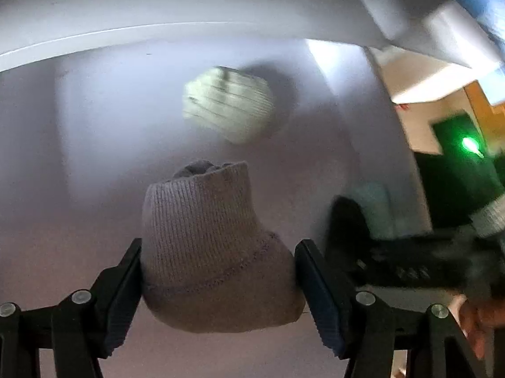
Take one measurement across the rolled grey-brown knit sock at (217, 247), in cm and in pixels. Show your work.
Physical size ~ 5.4 cm
Endpoints: (140, 260), (279, 237)
Apparent size = sqrt((279 - 140)**2 + (260 - 237)**2) = 141 px
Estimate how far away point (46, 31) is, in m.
0.13
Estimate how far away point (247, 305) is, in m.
0.09
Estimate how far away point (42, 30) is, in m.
0.13
